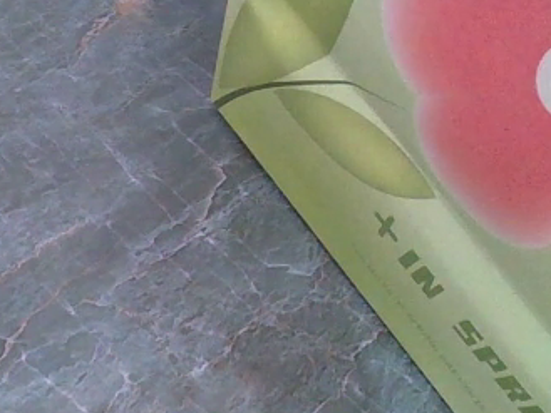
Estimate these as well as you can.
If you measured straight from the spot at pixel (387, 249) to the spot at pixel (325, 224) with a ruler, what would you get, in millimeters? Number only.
25
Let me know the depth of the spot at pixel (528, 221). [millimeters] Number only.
118
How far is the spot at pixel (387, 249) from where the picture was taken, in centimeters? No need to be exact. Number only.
15
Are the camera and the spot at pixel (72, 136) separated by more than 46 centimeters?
no
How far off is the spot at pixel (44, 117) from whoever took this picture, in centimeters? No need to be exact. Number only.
19
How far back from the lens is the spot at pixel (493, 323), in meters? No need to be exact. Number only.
0.13
